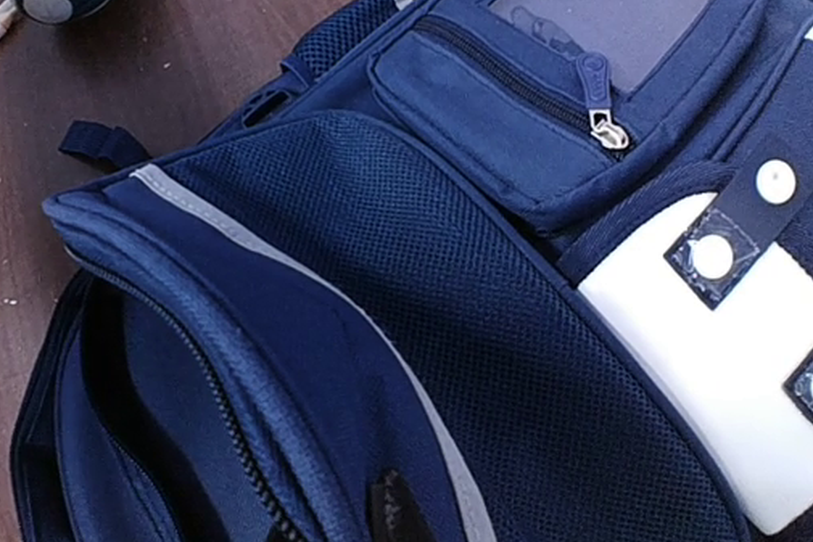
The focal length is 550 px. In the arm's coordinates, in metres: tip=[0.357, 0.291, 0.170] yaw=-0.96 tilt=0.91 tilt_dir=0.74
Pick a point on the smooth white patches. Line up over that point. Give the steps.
Smooth white patches: at (696, 378)
Where the gripper would land: (351, 489)
Gap right in the picture ≈ 0.091 m
Gap up in the picture ≈ 0.018 m
Picture right, in the arm's axes = (cos(yaw), sin(yaw)) = (cos(-0.96), sin(-0.96)) = (0.574, -0.819)
Picture up, in the arm's axes = (-sin(yaw), cos(yaw)) = (0.819, 0.574)
Move = gap right × picture right + gap up × picture up = 0.091 × (0.574, -0.819) + 0.018 × (0.819, 0.574) = (0.067, -0.064) m
Target = tip + move = (0.357, 0.291) + (0.067, -0.064) = (0.424, 0.227) m
Length of the move = √(0.067² + (-0.064)²) = 0.093 m
Lined up before moving (within 0.02 m)? 0.093 ≥ 0.02, so no
